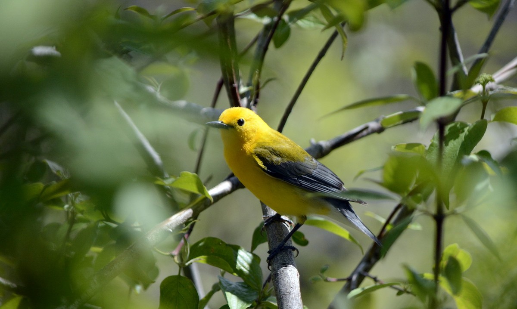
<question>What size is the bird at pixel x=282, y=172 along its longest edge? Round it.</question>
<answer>The span of the bird at pixel x=282, y=172 along its longest direction is 0.13 m.</answer>
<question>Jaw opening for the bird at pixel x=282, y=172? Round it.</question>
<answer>The bird at pixel x=282, y=172 is approximately 0.04 m in width.</answer>
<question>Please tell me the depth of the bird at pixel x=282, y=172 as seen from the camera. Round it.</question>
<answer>From the lens, the bird at pixel x=282, y=172 is about 0.39 m away.</answer>
